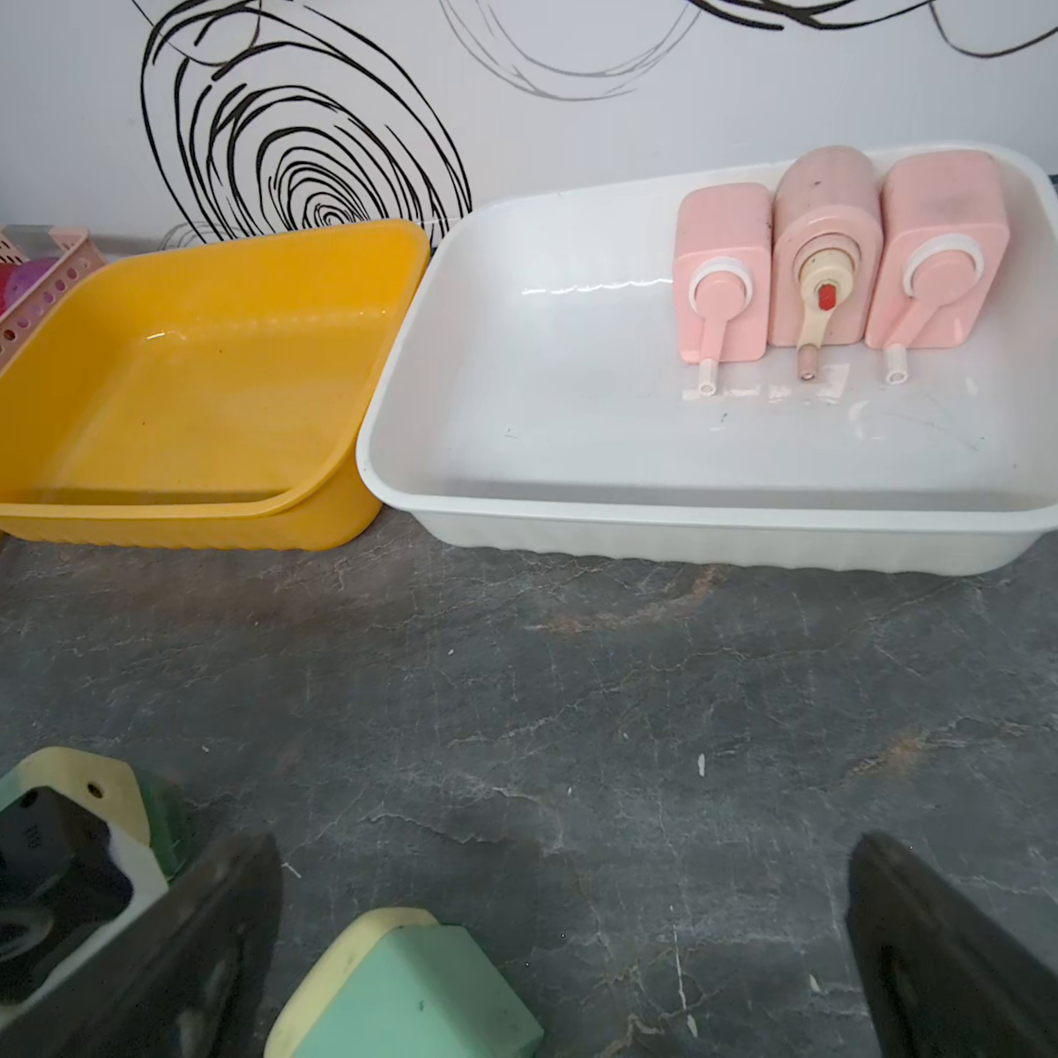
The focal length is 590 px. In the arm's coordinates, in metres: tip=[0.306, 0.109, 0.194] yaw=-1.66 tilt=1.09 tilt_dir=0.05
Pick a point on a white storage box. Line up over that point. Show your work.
White storage box: at (540, 435)
Where the gripper would land: (676, 927)
Gap right in the image: about -0.062 m
Gap up in the image: about 0.256 m
Image right, in the arm's axes = (cos(yaw), sin(yaw)) = (cos(-1.66), sin(-1.66)) = (-0.089, -0.996)
Image up, in the arm's axes = (-sin(yaw), cos(yaw)) = (0.996, -0.089)
Move = gap right * image right + gap up * image up = -0.062 * (-0.089, -0.996) + 0.256 * (0.996, -0.089) = (0.260, 0.039) m
Goal = tip + move = (0.306, 0.109) + (0.260, 0.039) = (0.566, 0.148) m
Distance to move = sqrt(0.260^2 + 0.039^2) = 0.263 m
Lined up already (within 0.02 m)? 0.263 >= 0.02, so no
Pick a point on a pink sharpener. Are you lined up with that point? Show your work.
Pink sharpener: at (722, 251)
Where the gripper would land: (676, 927)
Gap right in the image: about 0.063 m
Gap up in the image: about 0.288 m
Image right, in the arm's axes = (cos(yaw), sin(yaw)) = (cos(-1.66), sin(-1.66)) = (-0.089, -0.996)
Image up, in the arm's axes = (-sin(yaw), cos(yaw)) = (0.996, -0.089)
Move = gap right * image right + gap up * image up = 0.063 * (-0.089, -0.996) + 0.288 * (0.996, -0.089) = (0.281, -0.088) m
Goal = tip + move = (0.306, 0.109) + (0.281, -0.088) = (0.587, 0.021) m
Distance to move = sqrt(0.281^2 + (-0.088)^2) = 0.294 m
Lined up (within 0.02 m)? 0.294 >= 0.02, so no
